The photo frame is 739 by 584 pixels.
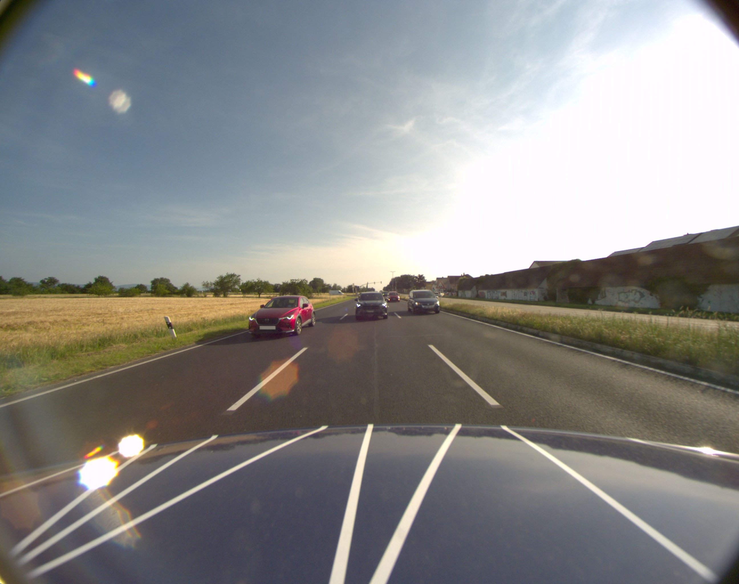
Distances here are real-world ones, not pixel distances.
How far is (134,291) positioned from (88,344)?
85026 mm

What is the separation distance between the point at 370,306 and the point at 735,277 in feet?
96.0

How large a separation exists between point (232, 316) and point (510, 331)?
17168 mm

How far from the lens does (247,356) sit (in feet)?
23.8

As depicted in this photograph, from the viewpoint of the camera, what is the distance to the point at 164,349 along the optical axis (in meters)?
7.95

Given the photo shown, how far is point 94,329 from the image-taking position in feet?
44.4

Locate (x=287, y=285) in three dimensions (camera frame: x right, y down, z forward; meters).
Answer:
(-21.79, -2.55, 67.76)

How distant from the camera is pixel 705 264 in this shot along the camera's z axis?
76.2ft

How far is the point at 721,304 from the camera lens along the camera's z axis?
69.9 ft

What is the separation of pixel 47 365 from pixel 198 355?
4.27m

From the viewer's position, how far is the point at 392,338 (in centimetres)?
943

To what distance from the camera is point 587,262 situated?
127ft

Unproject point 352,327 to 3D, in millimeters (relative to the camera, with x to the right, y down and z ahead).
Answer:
(-881, 1551, 12241)

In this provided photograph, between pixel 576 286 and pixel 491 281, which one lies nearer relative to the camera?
pixel 576 286

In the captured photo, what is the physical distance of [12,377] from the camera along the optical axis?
640 centimetres

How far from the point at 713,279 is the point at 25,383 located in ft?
130

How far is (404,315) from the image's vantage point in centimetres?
1825

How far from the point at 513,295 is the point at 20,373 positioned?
61.9m

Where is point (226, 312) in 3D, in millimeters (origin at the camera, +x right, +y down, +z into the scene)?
(-11669, 1415, 20930)

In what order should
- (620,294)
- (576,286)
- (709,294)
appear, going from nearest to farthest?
(709,294) → (620,294) → (576,286)

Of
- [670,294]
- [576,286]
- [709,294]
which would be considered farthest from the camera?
[576,286]

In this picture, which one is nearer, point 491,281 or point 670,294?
point 670,294
